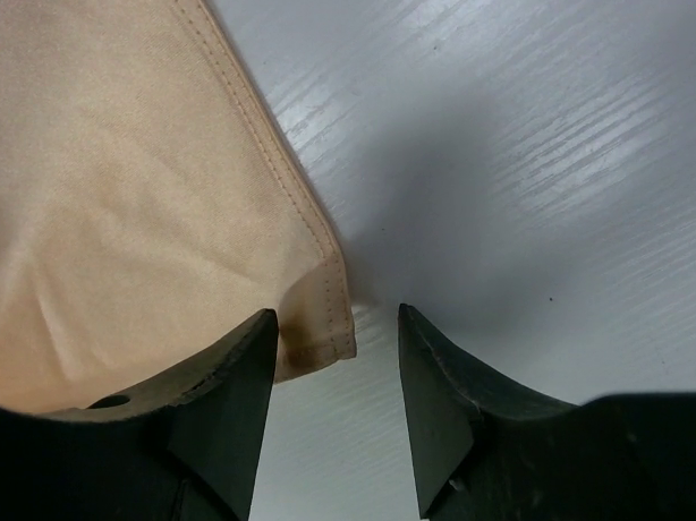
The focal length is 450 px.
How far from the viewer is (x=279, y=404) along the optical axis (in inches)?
6.96

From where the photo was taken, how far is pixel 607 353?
0.142 m

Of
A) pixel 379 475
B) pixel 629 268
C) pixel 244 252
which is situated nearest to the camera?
pixel 629 268

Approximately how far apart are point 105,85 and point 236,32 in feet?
0.156

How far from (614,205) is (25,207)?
19.9cm

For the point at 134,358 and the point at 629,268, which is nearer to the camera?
the point at 629,268

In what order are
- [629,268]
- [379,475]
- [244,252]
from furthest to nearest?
[379,475] > [244,252] > [629,268]

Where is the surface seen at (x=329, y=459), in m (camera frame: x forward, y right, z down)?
(0.182, -0.008, 0.081)

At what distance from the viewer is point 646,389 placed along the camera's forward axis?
0.144 m

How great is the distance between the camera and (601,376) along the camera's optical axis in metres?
0.146

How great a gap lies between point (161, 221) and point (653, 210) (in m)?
0.154

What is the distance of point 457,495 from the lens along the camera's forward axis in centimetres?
6.9

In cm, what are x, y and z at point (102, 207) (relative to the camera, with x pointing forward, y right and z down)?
(15.9, -8.7, -1.9)

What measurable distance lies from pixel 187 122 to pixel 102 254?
0.063m

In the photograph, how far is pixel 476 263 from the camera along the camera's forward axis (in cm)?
14.0

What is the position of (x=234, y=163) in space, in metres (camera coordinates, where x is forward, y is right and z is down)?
(0.143, -0.036, -0.031)

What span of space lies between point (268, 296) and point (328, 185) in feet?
0.152

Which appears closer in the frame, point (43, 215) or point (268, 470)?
point (43, 215)

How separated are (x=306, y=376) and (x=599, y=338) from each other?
0.101 meters

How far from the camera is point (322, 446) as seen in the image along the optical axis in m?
0.180

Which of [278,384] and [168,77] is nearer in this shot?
[168,77]

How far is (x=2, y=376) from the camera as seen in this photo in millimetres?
202

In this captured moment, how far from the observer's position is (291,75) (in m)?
0.130
